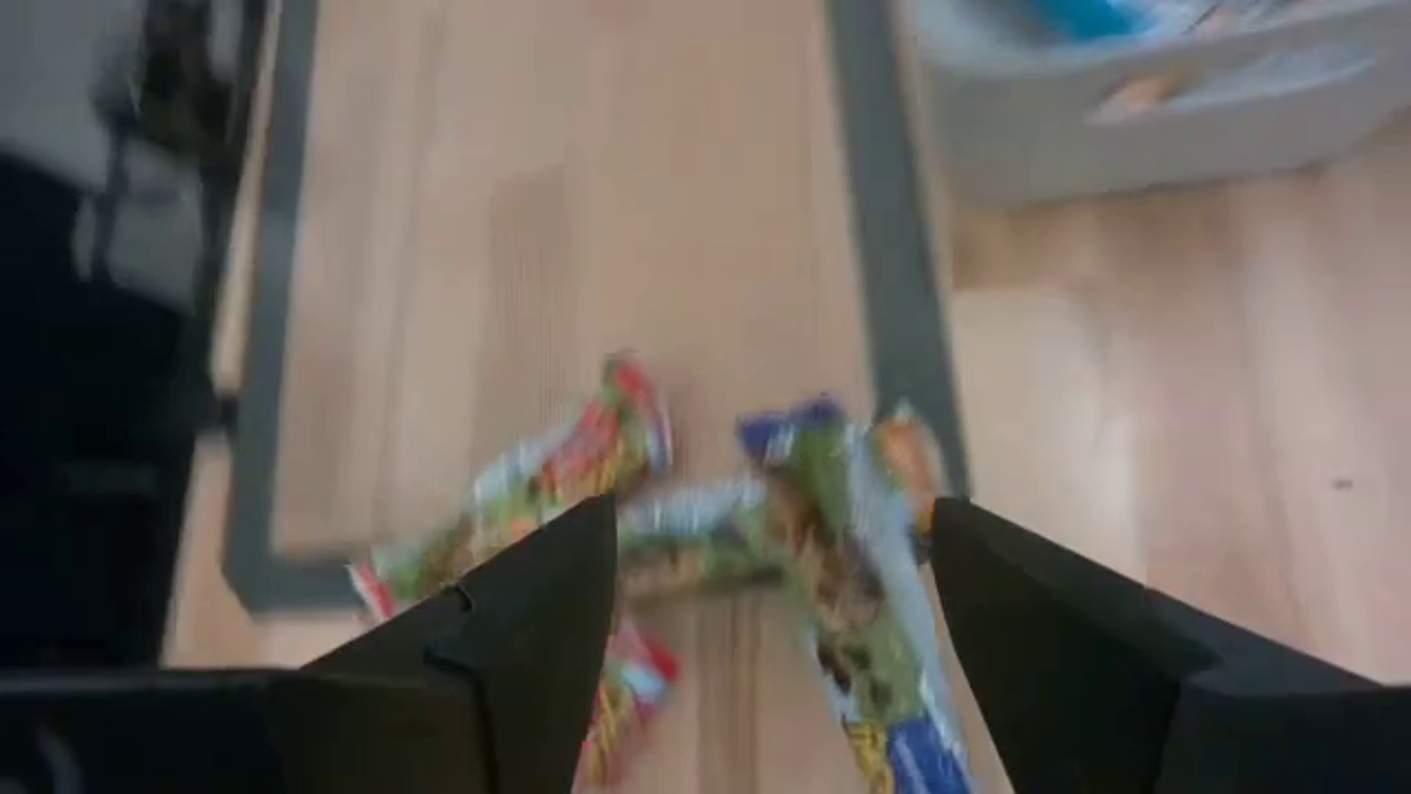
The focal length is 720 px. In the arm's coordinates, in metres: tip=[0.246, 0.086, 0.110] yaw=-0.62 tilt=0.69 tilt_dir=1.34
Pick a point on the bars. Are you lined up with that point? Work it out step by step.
Bars: pixel (852, 609)
Going straight down, the gripper lands at: (849, 556)
Offset right in the picture ≈ 0.000 m
Offset up in the picture ≈ -0.015 m
Picture right, in the arm's axes = (cos(yaw), sin(yaw)) = (cos(-0.62), sin(-0.62)) = (0.814, -0.581)
Picture up, in the arm's axes = (-sin(yaw), cos(yaw)) = (0.581, 0.814)
Move = offset right · picture right + offset up · picture up = 0.000 · (0.814, -0.581) + (-0.015) · (0.581, 0.814) = (-0.009, -0.012) m
New position = tip + move = (0.246, 0.086) + (-0.009, -0.012) = (0.237, 0.074) m
Distance to move = √((-0.009)² + (-0.012)²) = 0.015 m
Lined up (within 0.02 m)? 0.015 < 0.02, so yes
